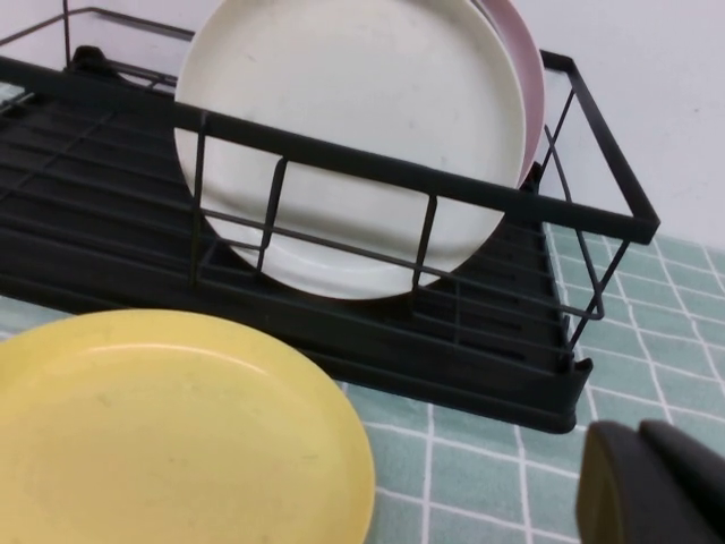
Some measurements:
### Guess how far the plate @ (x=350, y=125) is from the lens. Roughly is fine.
40 centimetres.

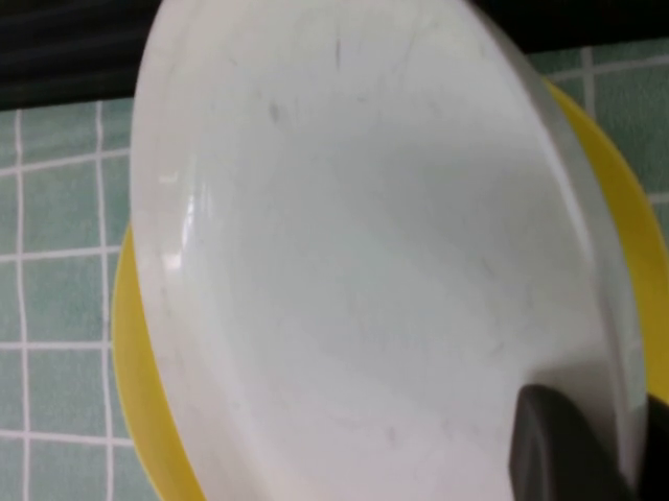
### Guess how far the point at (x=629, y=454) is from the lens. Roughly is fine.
10 centimetres.

